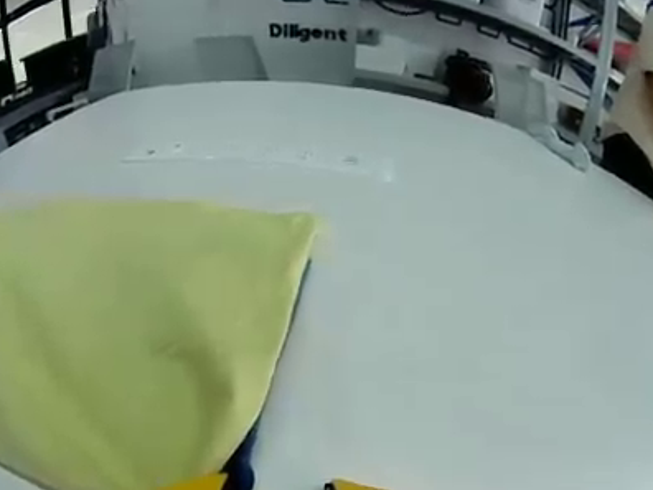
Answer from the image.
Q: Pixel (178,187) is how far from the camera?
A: Approximately 29.1 cm.
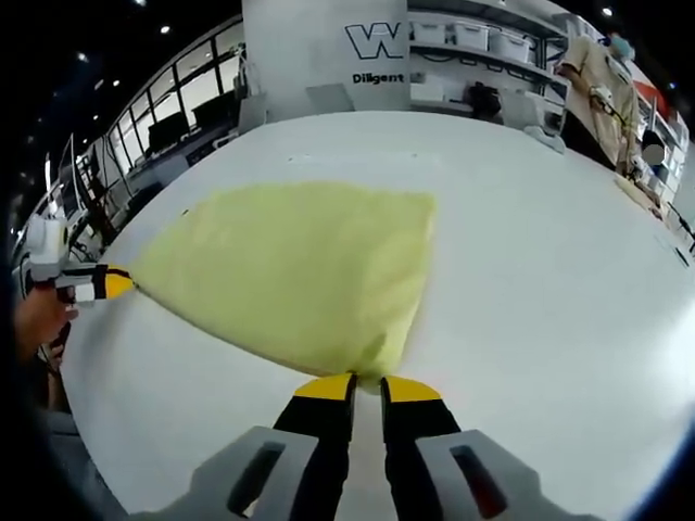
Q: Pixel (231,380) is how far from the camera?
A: Approximately 12.4 cm.
